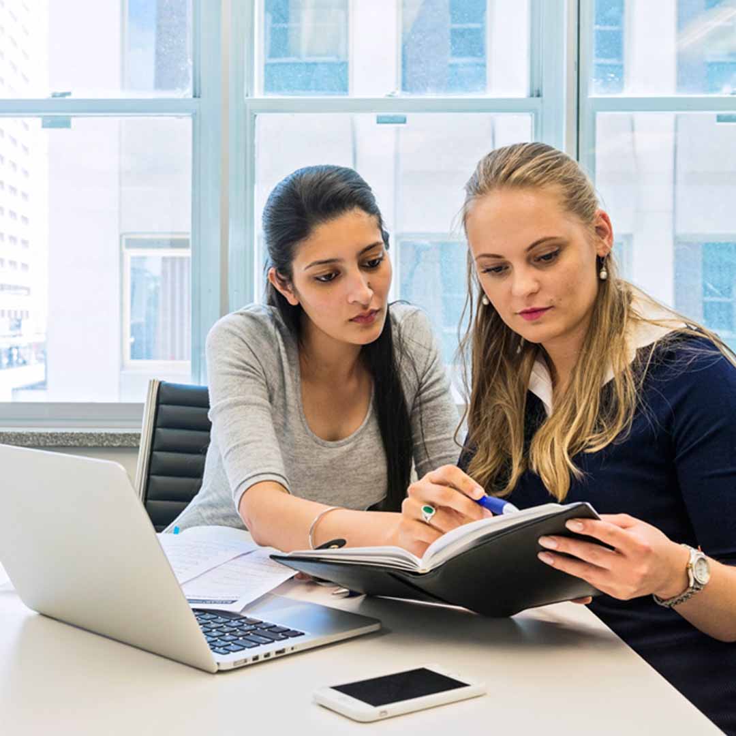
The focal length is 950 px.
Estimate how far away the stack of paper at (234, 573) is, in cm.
119.5
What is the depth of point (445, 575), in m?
0.935
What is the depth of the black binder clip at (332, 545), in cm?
115.0
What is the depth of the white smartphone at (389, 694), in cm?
76.5
